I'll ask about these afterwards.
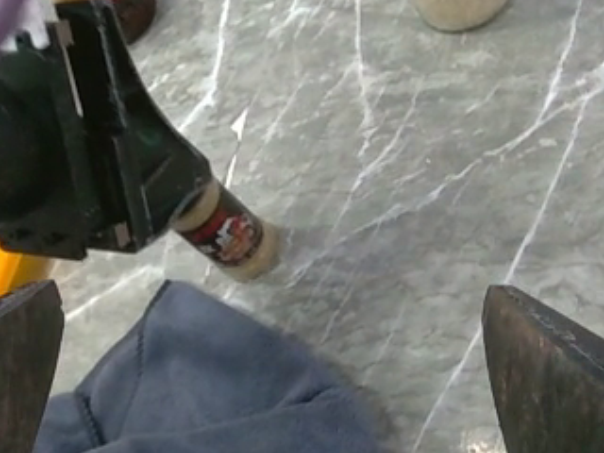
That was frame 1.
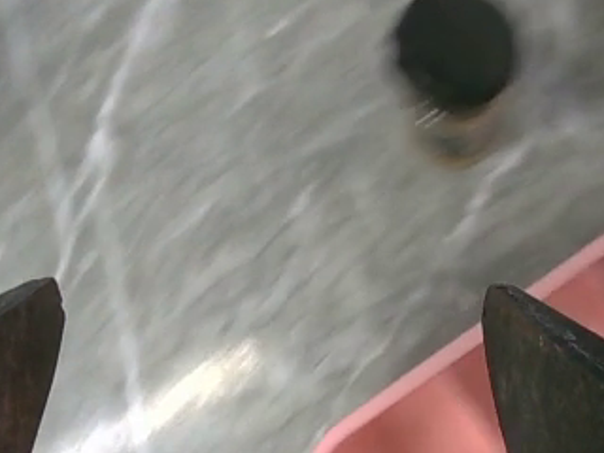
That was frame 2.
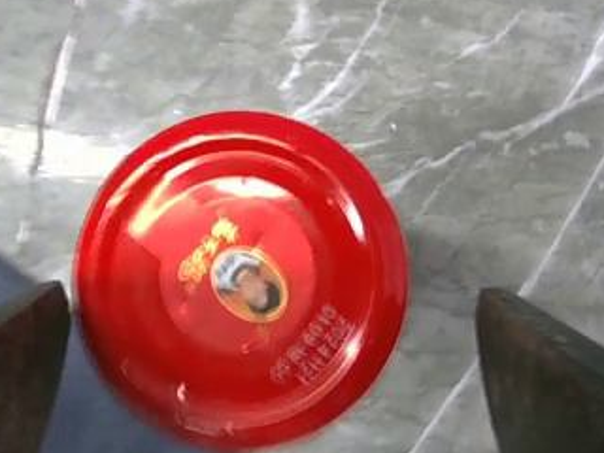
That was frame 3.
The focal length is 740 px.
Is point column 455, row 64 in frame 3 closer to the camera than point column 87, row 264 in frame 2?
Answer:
yes
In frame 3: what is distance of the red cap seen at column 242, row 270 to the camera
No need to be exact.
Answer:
about 14 cm
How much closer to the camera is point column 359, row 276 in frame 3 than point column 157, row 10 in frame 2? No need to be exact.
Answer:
23 cm
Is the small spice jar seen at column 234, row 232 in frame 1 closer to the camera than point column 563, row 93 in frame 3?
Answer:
no
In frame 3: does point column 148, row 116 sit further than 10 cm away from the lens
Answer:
yes
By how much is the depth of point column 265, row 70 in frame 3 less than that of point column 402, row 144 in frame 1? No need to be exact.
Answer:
16 cm
